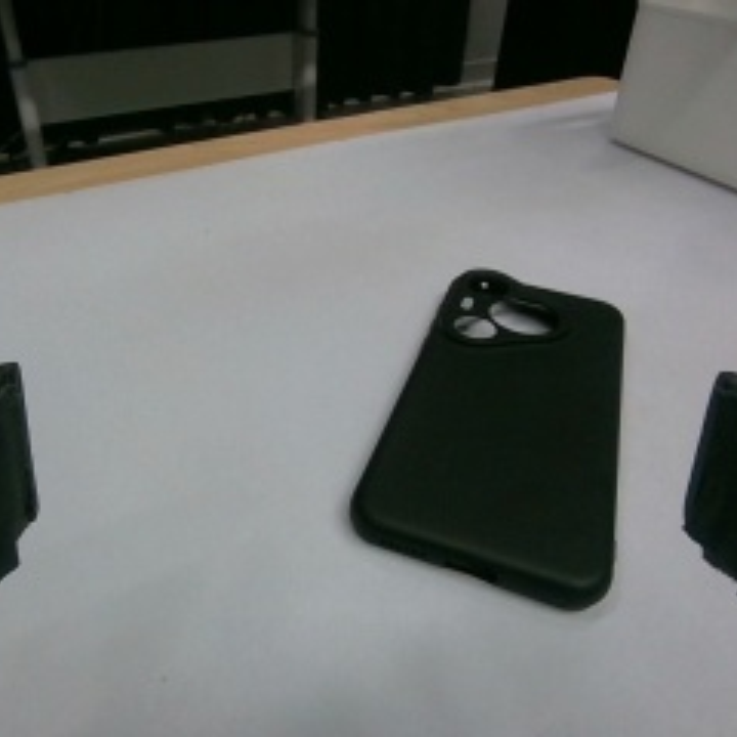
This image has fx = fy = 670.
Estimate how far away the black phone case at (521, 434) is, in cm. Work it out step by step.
Physical span ~ 7.4 cm
Edge pixels: (403, 393), (615, 467)
Apparent span = sqrt((615 - 403)**2 + (467 - 393)**2) = 225 px
Depth = focal length * physical span / apparent span = 670 * 7.4 / 225 = 22.0 cm
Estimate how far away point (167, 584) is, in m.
0.191
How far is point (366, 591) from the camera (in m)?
0.192
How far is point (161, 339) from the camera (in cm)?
28.5
